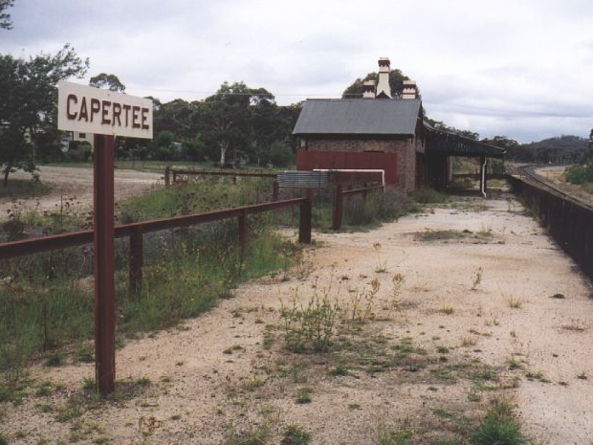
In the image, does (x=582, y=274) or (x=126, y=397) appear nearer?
(x=126, y=397)

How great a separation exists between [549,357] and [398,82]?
2469 inches

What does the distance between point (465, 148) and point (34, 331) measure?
30.4m

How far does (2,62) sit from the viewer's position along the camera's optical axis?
2462cm

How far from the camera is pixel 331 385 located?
4.70 meters

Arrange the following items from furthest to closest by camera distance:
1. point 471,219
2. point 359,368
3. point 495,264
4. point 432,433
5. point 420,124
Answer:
point 420,124 > point 471,219 > point 495,264 > point 359,368 > point 432,433

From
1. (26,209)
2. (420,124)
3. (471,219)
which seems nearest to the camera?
(26,209)

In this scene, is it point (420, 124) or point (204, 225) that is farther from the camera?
point (420, 124)

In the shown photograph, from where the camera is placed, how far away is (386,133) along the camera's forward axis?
2950 centimetres

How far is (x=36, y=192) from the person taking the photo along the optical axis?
78.8 ft

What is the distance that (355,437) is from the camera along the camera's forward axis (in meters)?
3.84

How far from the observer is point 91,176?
32801mm

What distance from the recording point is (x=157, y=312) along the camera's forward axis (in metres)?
6.29

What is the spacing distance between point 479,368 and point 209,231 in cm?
560

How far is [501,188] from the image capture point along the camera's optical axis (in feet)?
136

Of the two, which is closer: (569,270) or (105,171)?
(105,171)

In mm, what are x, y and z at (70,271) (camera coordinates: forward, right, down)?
(7145, -2384, 514)

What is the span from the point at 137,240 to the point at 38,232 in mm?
5308

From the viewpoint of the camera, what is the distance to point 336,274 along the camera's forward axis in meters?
9.03

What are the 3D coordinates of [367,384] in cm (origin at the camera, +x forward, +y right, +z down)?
(472, 50, 113)

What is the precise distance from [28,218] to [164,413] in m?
9.57

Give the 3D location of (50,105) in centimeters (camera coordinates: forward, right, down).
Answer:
(2617, -951, -450)

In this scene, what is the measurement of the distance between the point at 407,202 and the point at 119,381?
1758 centimetres
